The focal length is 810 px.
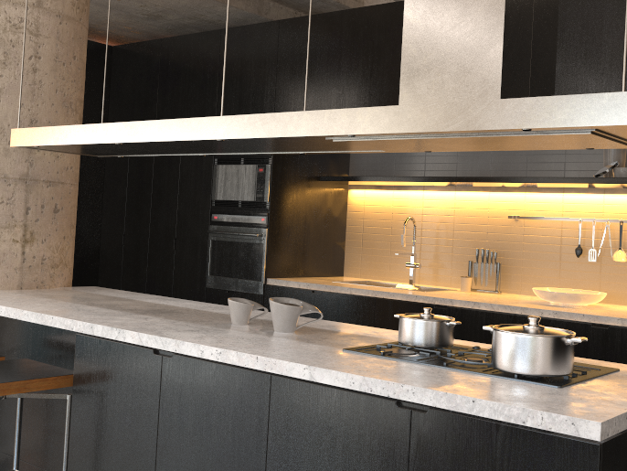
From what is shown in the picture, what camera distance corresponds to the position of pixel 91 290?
15.4ft

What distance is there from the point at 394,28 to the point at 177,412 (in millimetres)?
3651

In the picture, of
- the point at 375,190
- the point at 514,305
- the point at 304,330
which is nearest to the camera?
the point at 304,330

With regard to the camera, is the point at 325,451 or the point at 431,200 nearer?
the point at 325,451

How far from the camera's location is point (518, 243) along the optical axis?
242 inches

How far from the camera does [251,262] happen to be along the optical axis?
21.6 ft

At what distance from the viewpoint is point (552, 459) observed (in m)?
2.02

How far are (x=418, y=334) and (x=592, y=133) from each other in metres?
1.01

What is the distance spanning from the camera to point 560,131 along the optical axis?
2.32 meters

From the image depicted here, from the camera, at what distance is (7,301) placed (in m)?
3.92

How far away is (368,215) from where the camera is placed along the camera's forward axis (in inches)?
279

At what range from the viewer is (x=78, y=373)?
10.9 feet

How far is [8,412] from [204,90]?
3.52 m

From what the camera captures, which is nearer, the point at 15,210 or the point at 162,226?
the point at 15,210

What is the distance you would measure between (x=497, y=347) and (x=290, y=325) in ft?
3.32

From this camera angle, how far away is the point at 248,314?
3459 mm

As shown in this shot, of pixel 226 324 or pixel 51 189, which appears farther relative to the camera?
pixel 51 189

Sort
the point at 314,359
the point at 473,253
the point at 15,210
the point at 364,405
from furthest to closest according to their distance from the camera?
the point at 473,253, the point at 15,210, the point at 314,359, the point at 364,405

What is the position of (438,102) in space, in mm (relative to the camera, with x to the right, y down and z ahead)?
(391, -415, 2512)

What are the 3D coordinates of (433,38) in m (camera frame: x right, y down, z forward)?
(0.39, -0.64, 2.61)

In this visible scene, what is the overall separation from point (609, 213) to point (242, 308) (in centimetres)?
333

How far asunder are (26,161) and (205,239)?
2.57 m

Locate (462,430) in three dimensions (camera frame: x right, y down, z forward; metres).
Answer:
(0.40, 0.52, 2.18)
